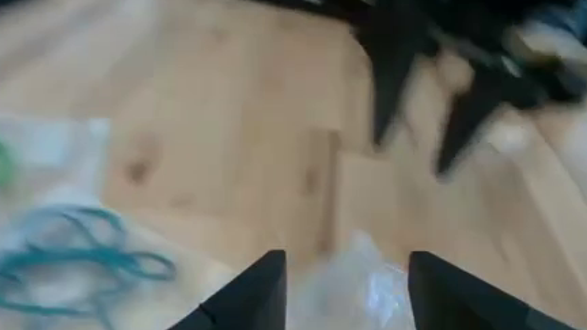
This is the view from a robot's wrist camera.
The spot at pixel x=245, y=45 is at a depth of 50 centimetres.
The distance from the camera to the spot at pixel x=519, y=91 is 25 centimetres.
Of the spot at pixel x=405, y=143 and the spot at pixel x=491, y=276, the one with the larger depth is the spot at pixel x=405, y=143.
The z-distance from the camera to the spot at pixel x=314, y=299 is 24 centimetres.
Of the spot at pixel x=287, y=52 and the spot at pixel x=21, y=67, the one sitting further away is the spot at pixel x=287, y=52.
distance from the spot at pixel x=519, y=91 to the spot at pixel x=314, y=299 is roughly 17 centimetres
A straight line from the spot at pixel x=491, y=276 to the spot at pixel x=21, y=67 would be 40 centimetres long.
